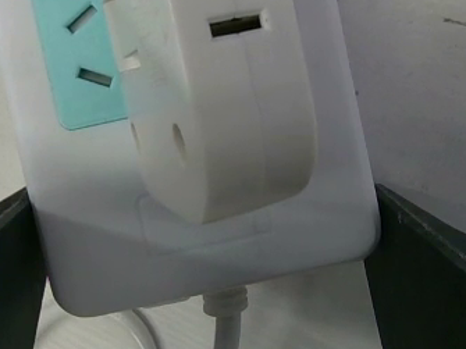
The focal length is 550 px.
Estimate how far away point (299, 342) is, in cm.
16.8
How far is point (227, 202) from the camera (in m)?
0.09
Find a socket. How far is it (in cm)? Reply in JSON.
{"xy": [93, 264], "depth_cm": 12.4}
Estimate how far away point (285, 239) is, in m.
0.12
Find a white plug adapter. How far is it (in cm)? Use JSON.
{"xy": [217, 27], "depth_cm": 8.3}
